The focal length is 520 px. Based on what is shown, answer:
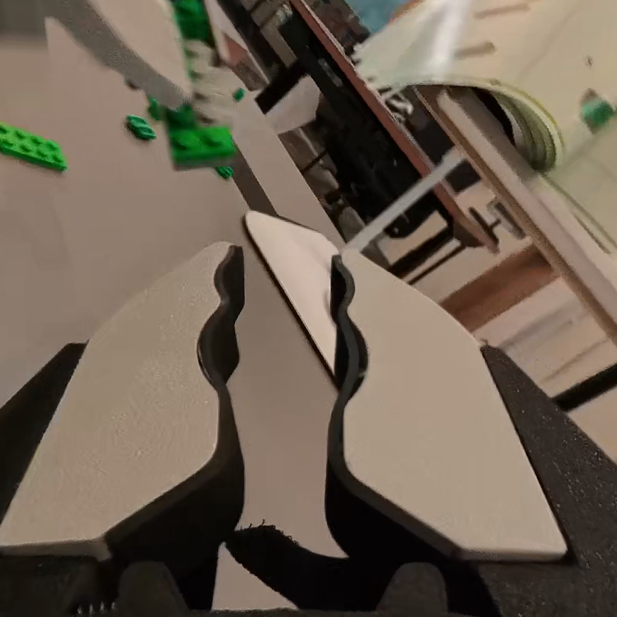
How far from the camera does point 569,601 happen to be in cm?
6.0

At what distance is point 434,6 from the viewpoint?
38.1 cm

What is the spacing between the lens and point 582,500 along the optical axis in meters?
0.071

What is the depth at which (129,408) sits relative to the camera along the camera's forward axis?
80 mm

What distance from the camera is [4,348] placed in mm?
161

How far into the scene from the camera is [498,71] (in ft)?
0.966

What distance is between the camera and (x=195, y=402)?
8.1 centimetres

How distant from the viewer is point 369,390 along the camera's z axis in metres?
0.085

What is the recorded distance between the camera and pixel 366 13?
4361mm
